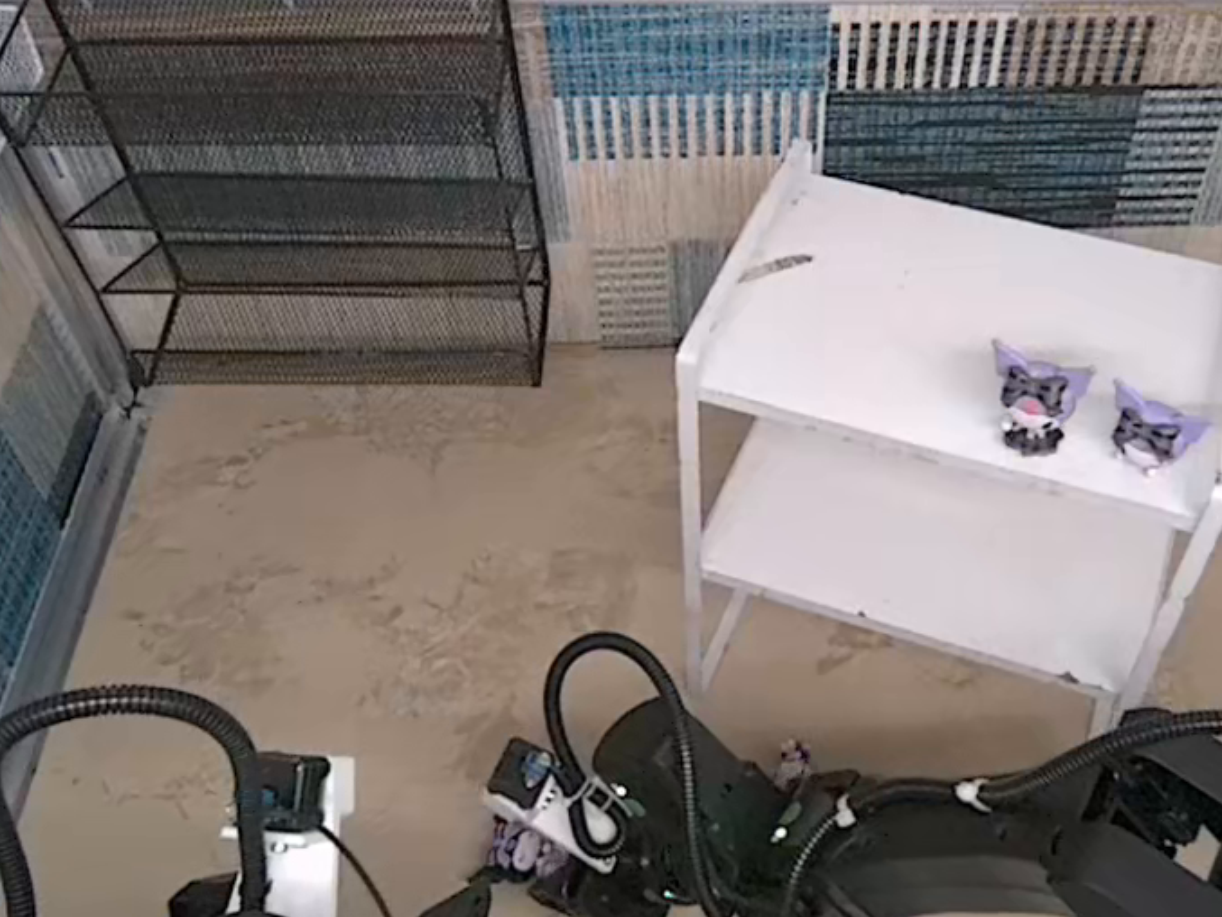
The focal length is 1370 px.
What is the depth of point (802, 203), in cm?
84.8
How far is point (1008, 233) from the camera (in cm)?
82.9
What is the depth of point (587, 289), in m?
1.224
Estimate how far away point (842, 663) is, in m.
1.034
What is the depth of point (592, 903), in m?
0.819
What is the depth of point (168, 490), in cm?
114.3
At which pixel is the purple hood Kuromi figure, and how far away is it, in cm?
(1145, 434), 68.0 cm
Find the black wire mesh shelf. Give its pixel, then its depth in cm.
(271, 203), 114.0 cm
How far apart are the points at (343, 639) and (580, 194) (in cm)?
41.3
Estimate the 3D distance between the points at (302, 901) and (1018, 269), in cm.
52.3
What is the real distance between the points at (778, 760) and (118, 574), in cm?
55.9
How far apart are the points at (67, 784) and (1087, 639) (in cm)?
71.5
